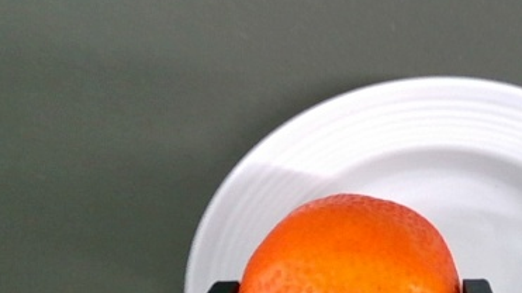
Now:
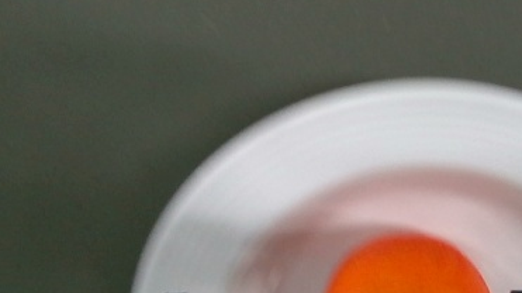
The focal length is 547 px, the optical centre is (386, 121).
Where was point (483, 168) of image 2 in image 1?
[487, 156]
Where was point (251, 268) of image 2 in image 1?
hidden
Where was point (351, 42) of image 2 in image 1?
[368, 48]
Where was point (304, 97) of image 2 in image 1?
[327, 97]
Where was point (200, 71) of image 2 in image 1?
[235, 76]
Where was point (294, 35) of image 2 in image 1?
[318, 43]
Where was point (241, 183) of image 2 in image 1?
[275, 174]
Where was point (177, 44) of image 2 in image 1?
[215, 53]
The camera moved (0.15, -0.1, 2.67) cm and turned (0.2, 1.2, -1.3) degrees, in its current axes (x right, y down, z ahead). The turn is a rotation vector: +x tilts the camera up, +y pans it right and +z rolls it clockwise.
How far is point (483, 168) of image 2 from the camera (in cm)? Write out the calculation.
In image 1: (487, 156)
Lens distortion: small
Without the rotation = (487, 156) rotated by (-0.2, -1.2, 1.3) degrees = (474, 160)
Disparity in x = 474 - 483 = -9 px, too small to triangulate
Depth ≈ 19.3 cm
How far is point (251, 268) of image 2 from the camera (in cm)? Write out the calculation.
In image 1: hidden, so can't triangulate
Depth ≈ 20.6 cm
